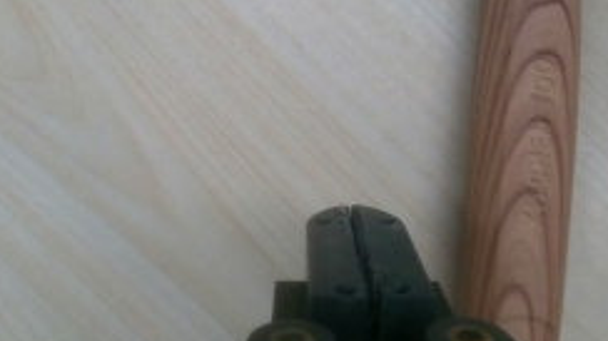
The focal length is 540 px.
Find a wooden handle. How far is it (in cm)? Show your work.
Pixel: (524, 153)
Edge pixels: (469, 138), (573, 146)
Apparent size = √((573 − 469)² + (146 − 138)²) = 104 px
True size ≈ 2.3 cm
Distance from the camera = focal length × true size / apparent size = 540 × 2.3 / 104 = 11.9 cm
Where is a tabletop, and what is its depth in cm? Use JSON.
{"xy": [83, 103], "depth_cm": 13.6}
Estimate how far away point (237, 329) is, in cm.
13.5
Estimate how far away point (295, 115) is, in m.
0.132
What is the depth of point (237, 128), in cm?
13.3
